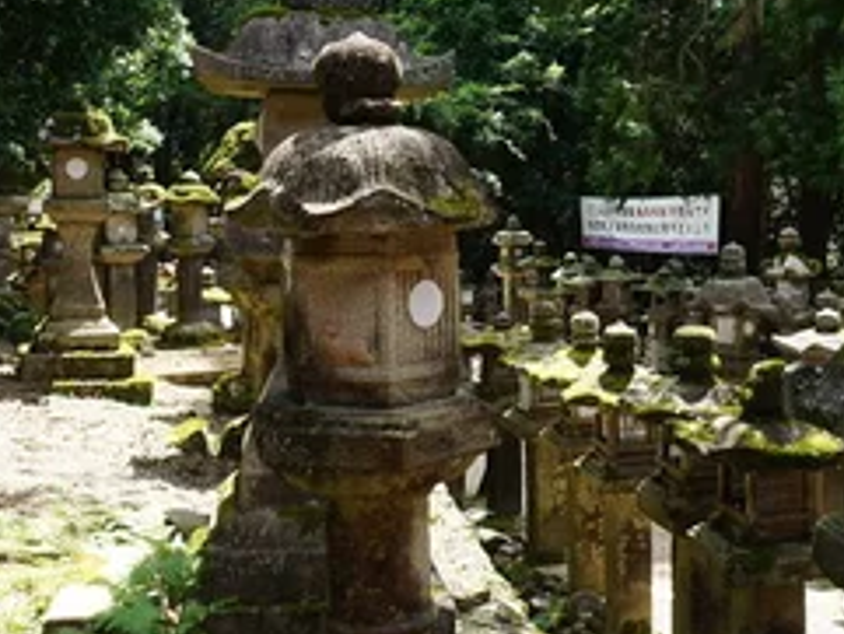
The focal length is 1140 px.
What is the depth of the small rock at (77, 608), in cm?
426.0
